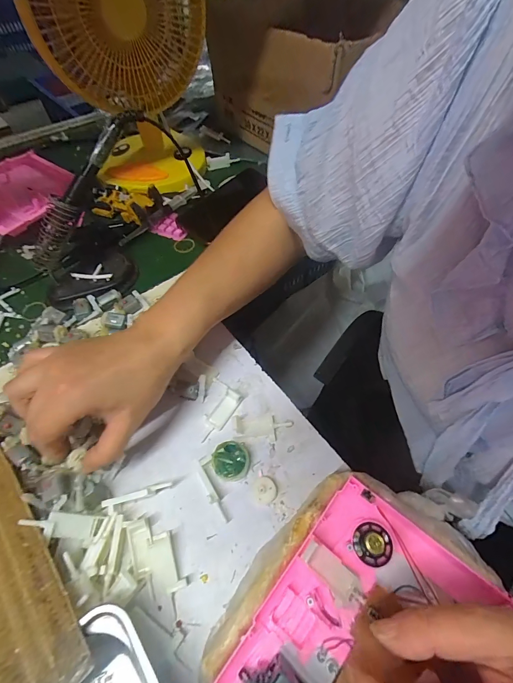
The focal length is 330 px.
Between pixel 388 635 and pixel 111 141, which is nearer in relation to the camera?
pixel 388 635

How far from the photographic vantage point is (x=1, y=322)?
16.23 inches

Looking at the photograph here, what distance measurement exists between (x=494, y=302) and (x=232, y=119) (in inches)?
25.25

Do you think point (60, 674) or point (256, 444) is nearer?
point (60, 674)

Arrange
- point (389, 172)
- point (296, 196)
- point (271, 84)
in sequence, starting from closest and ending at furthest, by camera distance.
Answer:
point (389, 172)
point (296, 196)
point (271, 84)

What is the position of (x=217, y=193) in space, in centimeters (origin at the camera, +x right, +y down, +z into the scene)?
(-6.1, -23.3, 52.7)

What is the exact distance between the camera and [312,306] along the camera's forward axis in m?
0.78

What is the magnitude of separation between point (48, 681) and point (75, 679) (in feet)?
0.06

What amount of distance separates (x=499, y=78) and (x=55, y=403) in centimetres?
32.0

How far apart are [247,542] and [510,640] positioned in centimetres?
18.0

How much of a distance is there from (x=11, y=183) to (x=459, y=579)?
72.6 cm

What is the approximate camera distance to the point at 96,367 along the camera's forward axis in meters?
0.25

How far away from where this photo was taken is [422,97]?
0.20m

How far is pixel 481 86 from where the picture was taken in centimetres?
17.3

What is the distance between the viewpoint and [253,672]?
0.21 m

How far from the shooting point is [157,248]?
48.9cm

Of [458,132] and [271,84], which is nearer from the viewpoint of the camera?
[458,132]

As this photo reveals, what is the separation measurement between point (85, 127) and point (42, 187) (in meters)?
0.26

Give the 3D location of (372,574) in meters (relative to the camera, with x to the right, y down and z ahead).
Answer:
(0.084, 0.170, 0.243)

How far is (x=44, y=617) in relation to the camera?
0.22 meters

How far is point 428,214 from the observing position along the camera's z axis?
224 millimetres

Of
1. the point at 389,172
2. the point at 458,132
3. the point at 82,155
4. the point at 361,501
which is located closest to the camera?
the point at 458,132

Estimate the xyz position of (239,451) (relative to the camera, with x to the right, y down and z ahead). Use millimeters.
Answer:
(-16, 101, 308)
